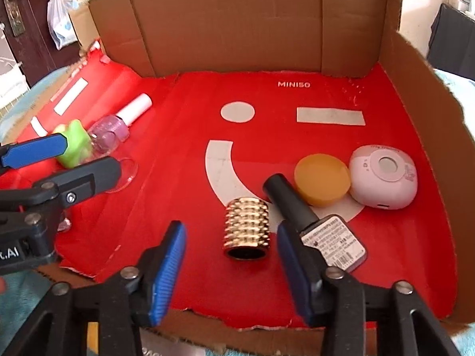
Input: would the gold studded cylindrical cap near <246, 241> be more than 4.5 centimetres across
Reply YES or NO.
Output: NO
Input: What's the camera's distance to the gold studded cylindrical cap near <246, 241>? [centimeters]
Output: 12.1 centimetres
